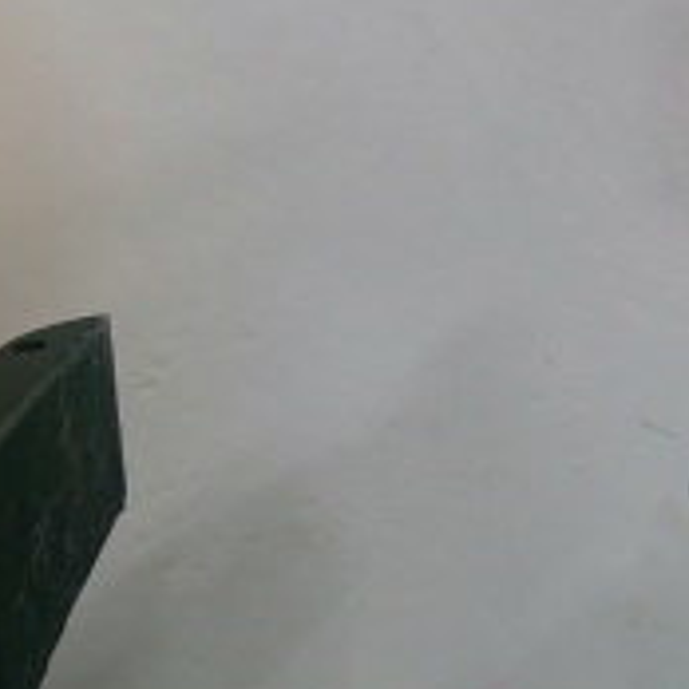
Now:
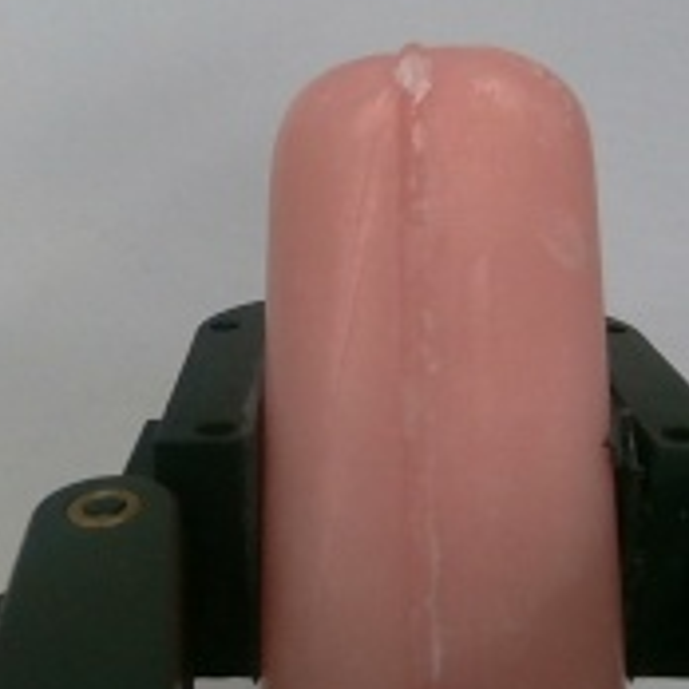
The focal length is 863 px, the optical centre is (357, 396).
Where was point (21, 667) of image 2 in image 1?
on the gripper
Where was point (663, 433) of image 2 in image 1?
on the gripper
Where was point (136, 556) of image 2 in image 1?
on the gripper
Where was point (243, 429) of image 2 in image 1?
on the gripper
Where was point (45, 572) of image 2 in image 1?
on the gripper
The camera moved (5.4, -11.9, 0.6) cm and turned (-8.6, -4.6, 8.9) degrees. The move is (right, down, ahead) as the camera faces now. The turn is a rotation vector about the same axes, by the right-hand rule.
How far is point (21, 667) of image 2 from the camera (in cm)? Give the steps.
In image 1: it moves with the camera, so can't triangulate
Estimated depth ≈ 5.8 cm
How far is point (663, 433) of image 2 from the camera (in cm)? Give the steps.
In image 1: it moves with the camera, so can't triangulate
Estimated depth ≈ 8.0 cm
